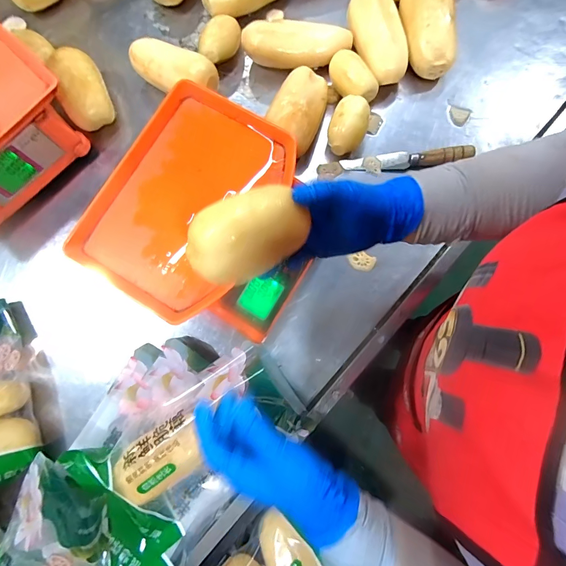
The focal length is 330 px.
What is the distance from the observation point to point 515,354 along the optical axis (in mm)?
203

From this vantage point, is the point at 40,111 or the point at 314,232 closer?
the point at 314,232

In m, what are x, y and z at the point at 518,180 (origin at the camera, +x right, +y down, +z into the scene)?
(0.225, -0.098, 0.319)

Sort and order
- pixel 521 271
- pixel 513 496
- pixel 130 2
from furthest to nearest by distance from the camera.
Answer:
1. pixel 130 2
2. pixel 521 271
3. pixel 513 496

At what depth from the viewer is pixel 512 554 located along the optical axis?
0.17 m

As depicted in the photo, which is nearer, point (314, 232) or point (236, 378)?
point (314, 232)

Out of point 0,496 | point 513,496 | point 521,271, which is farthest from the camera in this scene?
point 0,496

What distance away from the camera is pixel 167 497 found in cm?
45.4

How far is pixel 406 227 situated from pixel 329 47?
0.41m

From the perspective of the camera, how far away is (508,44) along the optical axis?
1.916 ft

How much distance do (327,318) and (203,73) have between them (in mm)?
434

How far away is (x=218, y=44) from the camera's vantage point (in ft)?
1.81

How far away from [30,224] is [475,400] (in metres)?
0.69

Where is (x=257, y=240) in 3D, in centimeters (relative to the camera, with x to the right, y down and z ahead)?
(-2.1, -3.5, 27.0)

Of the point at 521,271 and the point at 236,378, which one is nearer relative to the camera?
the point at 521,271

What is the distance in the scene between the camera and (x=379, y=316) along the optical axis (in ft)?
1.73

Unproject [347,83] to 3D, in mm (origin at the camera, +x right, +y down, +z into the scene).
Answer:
(101, -313, 523)

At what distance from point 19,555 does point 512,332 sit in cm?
61.6

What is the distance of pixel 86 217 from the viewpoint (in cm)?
43.6

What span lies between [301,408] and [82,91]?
605mm

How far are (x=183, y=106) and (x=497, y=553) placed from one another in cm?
53.6

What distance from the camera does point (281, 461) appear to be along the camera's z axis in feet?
0.94

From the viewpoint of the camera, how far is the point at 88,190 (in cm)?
61.5
